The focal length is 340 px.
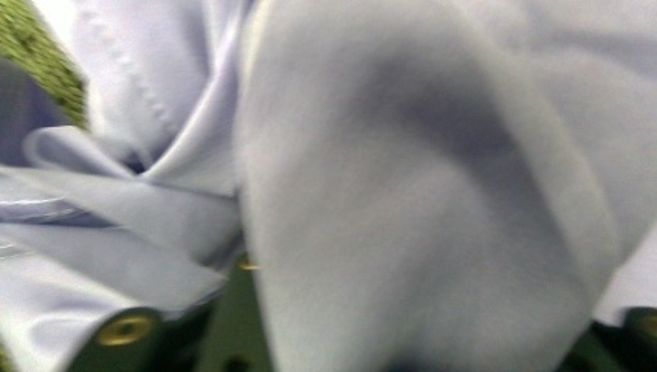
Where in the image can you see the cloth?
(403, 192)

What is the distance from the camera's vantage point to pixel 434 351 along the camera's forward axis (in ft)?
0.196

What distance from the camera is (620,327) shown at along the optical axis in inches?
2.41
